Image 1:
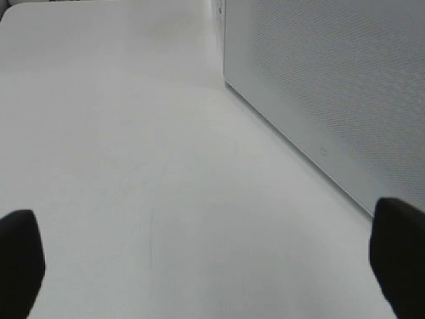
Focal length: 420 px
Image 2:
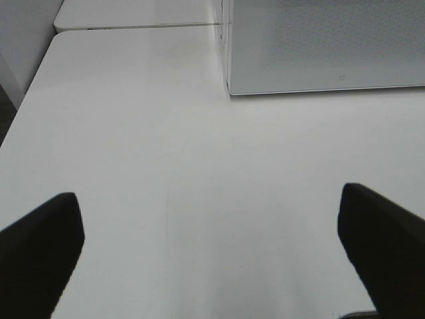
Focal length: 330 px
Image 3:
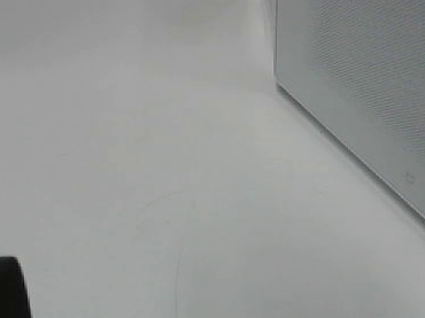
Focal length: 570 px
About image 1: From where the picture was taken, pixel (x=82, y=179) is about 46 centimetres away.
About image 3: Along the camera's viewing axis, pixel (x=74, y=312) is 41 centimetres out.
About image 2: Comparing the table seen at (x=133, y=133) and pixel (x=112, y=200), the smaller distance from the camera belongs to pixel (x=112, y=200).
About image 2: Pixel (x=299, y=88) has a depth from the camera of 53 centimetres.
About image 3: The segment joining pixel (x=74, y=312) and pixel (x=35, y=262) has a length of 6 centimetres.
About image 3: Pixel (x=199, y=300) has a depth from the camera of 41 centimetres.
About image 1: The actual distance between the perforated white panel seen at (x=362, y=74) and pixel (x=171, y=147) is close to 23 centimetres.
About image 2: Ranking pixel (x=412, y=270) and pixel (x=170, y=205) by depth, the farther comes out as pixel (x=170, y=205).
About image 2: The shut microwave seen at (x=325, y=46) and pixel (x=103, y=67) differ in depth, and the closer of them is the shut microwave seen at (x=325, y=46).
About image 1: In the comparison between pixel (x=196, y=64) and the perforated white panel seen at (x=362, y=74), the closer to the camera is the perforated white panel seen at (x=362, y=74).
